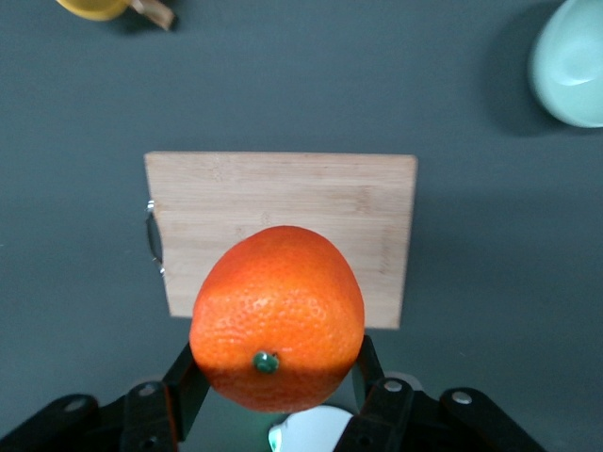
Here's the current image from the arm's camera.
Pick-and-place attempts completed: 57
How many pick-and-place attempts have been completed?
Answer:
57 attempts
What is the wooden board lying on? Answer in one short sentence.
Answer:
The wooden board is lying on a dark grey-blue surface.
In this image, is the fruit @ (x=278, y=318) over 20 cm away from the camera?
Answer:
No.
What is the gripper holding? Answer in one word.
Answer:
Orange
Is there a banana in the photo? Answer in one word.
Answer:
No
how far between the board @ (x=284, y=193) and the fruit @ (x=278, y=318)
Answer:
Around 34.1 cm.
